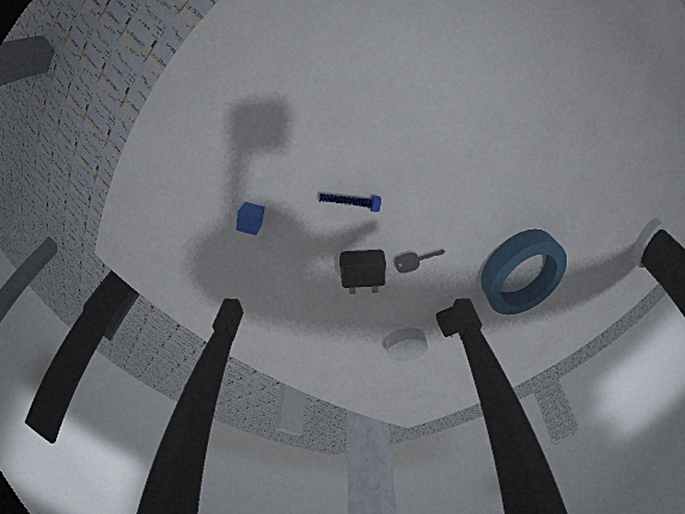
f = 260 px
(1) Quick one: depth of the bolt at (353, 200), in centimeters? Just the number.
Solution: 20.0
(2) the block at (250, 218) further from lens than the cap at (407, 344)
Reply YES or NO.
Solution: NO
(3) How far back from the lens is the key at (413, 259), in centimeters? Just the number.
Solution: 24.0
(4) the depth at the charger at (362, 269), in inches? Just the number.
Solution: 8.8
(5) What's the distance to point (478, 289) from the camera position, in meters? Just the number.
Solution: 0.268
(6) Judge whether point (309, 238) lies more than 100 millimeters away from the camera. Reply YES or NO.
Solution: YES
